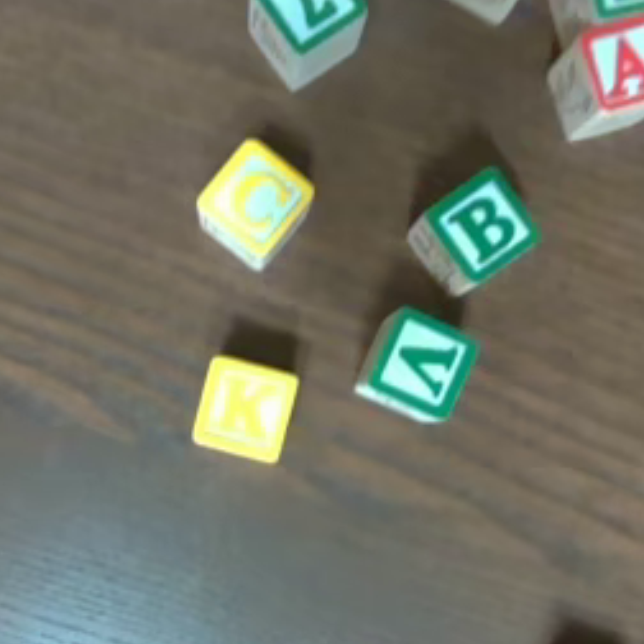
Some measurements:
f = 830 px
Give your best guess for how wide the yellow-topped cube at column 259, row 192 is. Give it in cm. 3.2 centimeters
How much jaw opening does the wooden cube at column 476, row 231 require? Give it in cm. 3.7 centimeters
